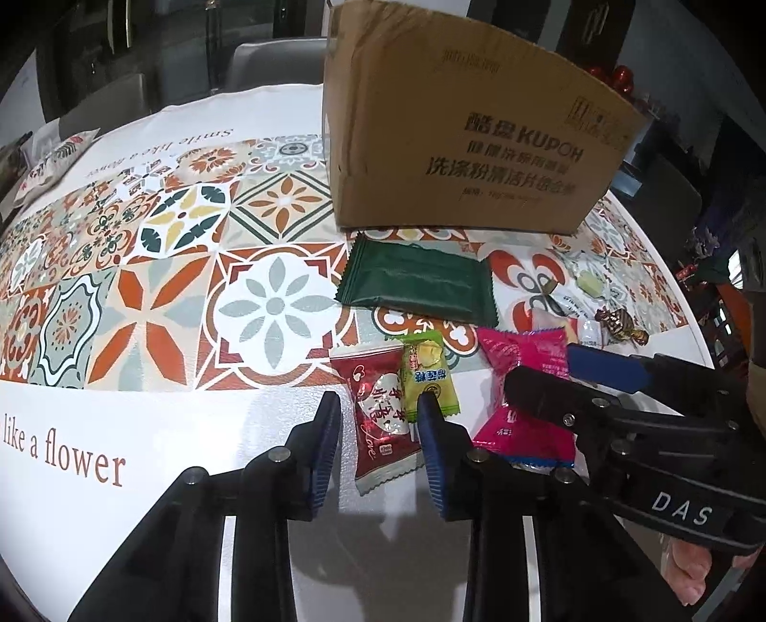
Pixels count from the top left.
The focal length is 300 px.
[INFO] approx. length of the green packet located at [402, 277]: 0.09 metres
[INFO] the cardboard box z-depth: 0.13 metres
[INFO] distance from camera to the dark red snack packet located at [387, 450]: 0.11 metres
